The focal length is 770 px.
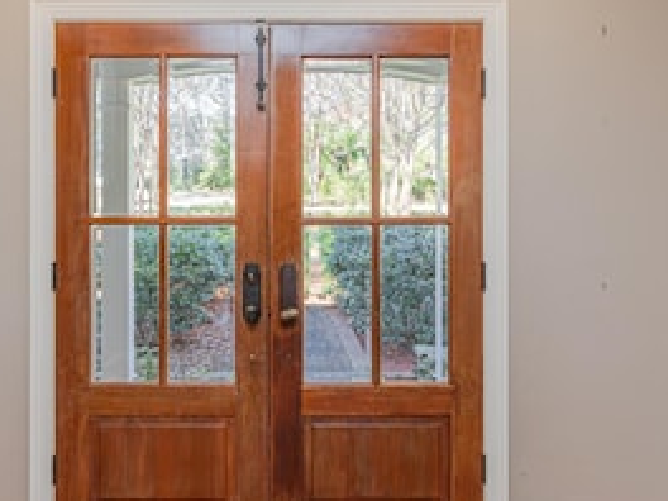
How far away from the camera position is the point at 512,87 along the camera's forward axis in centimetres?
287

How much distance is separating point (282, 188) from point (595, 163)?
3.88 ft

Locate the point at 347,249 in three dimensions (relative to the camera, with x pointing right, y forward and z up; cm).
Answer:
(5, 290, 1)

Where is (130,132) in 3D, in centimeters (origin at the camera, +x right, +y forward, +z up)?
(-77, 285, 45)

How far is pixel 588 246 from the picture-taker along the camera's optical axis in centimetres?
292

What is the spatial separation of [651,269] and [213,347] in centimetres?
167

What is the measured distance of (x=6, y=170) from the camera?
2816mm

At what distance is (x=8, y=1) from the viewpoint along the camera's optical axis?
2.78 meters

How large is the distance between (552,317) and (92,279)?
1.74 metres

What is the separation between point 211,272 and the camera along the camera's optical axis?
114 inches

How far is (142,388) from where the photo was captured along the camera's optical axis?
114 inches

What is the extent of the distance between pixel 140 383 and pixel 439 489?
1191mm

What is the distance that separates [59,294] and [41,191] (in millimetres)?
392

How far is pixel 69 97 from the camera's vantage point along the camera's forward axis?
280 centimetres

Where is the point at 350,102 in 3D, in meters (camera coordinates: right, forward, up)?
(0.06, 2.87, 0.56)

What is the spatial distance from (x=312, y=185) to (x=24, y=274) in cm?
113

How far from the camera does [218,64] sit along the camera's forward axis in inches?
112

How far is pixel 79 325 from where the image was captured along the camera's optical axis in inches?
112
